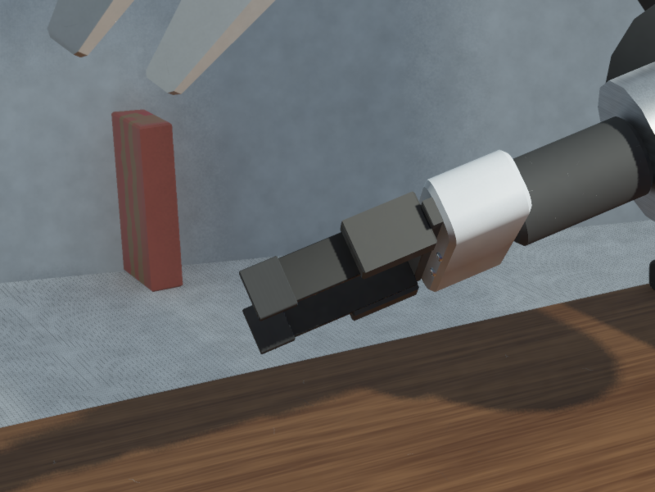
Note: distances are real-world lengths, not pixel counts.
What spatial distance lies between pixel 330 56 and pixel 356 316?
245.8 centimetres

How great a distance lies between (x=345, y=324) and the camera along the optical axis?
301.2 cm

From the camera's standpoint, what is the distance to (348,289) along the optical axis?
88.9cm

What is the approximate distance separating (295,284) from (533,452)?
29.0 cm

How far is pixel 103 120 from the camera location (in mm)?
3258

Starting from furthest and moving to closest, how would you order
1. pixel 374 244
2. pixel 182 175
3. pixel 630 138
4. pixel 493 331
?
pixel 182 175 → pixel 493 331 → pixel 630 138 → pixel 374 244

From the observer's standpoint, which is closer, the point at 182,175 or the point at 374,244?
the point at 374,244

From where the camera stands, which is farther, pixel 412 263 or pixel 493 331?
pixel 493 331

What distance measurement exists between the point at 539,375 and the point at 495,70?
230.5cm

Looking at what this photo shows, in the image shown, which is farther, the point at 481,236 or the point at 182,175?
the point at 182,175

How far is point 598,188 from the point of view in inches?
33.20

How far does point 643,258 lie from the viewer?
3311 millimetres

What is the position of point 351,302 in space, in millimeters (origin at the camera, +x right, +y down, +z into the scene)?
(13, 31, 887)

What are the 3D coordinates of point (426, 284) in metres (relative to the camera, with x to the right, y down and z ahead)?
(0.055, 0.021, 0.903)

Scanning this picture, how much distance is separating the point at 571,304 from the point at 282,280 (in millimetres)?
526

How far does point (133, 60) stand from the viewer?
3.234 metres

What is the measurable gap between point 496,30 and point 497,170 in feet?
8.579

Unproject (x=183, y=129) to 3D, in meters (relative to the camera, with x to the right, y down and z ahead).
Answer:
(-0.294, -0.238, 3.296)

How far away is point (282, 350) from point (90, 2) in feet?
8.069

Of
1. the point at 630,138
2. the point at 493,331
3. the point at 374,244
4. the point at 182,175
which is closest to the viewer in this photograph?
the point at 374,244

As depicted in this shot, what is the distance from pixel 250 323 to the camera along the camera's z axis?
881 mm

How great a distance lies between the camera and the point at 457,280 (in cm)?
89.5

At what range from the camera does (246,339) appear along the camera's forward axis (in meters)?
2.958
